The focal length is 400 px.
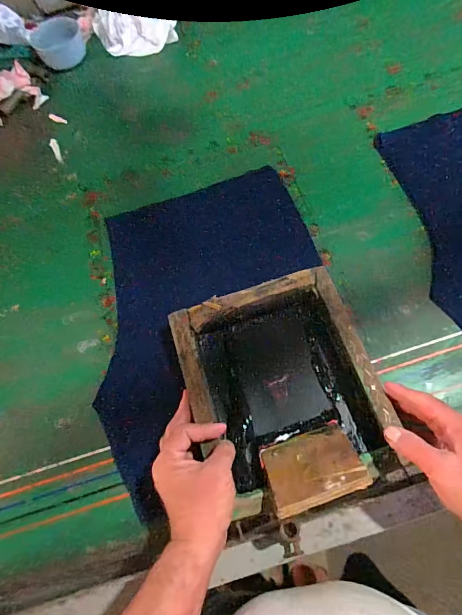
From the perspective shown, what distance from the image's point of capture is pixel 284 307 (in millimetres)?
545

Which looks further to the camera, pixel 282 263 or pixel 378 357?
pixel 282 263

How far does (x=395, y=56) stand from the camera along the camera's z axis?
0.770 metres

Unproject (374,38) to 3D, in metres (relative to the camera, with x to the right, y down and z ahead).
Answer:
(0.280, -0.527, 0.778)

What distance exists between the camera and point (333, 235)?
63.9 cm

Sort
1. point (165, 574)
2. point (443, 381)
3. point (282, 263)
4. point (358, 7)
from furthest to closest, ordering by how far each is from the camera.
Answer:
1. point (358, 7)
2. point (282, 263)
3. point (443, 381)
4. point (165, 574)

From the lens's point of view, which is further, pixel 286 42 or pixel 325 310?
pixel 286 42

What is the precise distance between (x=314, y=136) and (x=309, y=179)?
97 mm

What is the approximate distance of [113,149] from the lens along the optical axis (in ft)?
2.512

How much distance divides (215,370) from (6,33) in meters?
0.835

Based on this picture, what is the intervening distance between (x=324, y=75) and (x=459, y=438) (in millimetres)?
685

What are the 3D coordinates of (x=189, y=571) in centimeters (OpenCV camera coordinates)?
(-3.9, 24.9, 37.6)

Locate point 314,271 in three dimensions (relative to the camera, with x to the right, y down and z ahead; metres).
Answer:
(0.114, -0.049, 0.542)

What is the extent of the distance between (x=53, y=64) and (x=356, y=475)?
0.967 meters

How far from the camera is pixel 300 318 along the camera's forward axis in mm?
542

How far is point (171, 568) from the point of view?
0.378 meters

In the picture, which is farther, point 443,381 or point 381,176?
point 381,176

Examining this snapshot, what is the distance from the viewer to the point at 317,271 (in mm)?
542

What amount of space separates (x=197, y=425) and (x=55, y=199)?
544 mm

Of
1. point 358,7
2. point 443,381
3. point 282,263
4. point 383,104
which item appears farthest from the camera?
point 358,7

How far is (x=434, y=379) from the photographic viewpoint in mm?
516

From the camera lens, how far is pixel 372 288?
59.2cm

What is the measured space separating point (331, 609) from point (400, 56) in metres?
0.891
